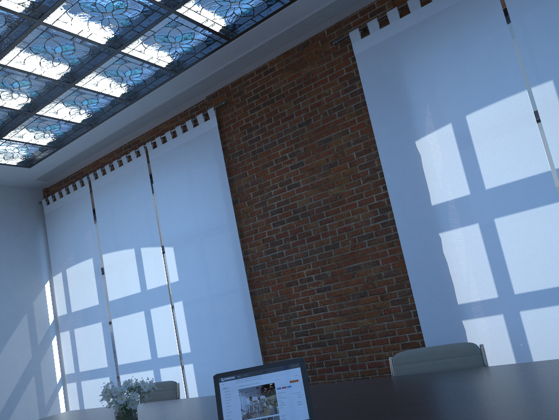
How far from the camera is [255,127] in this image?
565cm

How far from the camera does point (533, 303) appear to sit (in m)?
3.86

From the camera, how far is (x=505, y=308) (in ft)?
13.0

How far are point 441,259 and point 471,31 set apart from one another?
1933 mm

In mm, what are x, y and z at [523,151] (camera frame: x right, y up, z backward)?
(1927, 463, -3974)

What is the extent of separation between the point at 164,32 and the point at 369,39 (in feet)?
6.28

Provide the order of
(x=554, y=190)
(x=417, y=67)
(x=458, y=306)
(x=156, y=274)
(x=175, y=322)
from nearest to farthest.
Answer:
(x=554, y=190)
(x=458, y=306)
(x=417, y=67)
(x=156, y=274)
(x=175, y=322)

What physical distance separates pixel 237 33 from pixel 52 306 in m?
5.20

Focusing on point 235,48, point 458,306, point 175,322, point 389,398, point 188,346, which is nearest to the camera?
point 389,398

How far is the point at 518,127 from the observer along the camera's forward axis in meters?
4.01

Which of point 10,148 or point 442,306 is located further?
point 10,148

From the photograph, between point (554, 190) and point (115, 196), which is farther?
point (115, 196)

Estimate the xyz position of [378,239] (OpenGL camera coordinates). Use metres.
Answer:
(0.93, -0.28, -4.72)

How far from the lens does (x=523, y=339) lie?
3883mm

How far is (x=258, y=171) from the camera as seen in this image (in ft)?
18.3

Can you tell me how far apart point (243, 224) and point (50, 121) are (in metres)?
2.60

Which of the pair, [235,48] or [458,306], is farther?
[235,48]

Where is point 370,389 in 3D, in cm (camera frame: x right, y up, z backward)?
(47, -93, -256)

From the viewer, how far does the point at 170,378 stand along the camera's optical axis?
6.12m

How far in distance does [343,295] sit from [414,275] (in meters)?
0.79

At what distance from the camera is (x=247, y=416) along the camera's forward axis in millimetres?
1982

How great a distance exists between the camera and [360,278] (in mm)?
4803

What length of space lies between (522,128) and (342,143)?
164 cm
